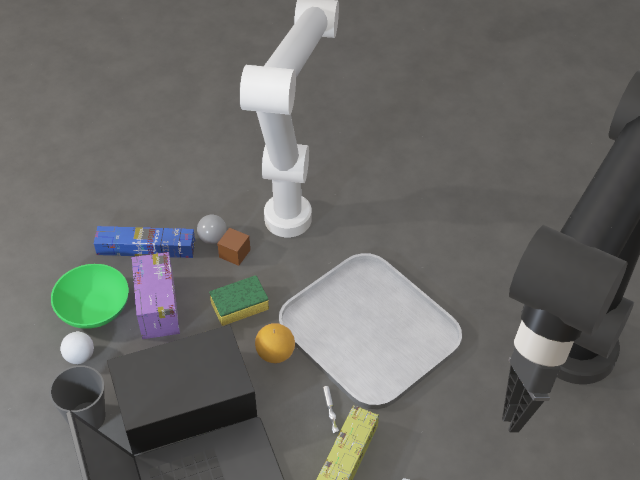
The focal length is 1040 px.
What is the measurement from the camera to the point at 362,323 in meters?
1.895

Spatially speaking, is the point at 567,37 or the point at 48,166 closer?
the point at 48,166

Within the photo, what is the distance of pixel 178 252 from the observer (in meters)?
1.985

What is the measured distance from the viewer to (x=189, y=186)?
211.6 cm

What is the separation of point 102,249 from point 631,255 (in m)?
0.968

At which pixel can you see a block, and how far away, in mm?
[234, 246], 1958 mm

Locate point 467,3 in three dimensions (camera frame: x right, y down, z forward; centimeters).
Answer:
(35.2, -56.4, 249.2)

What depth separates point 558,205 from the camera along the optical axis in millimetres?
2080

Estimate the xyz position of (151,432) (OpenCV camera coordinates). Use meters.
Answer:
(-0.274, 0.313, 1.697)

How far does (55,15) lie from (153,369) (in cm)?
109.8

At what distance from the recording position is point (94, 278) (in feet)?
6.379

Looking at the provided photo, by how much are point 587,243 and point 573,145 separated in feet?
2.911

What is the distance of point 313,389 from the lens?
181.0 cm

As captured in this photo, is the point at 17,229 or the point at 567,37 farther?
the point at 567,37

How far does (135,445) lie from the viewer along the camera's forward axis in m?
1.709

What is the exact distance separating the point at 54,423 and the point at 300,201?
60.9 centimetres

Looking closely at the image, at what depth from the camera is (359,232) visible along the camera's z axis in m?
2.037

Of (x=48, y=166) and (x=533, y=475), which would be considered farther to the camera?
(x=48, y=166)
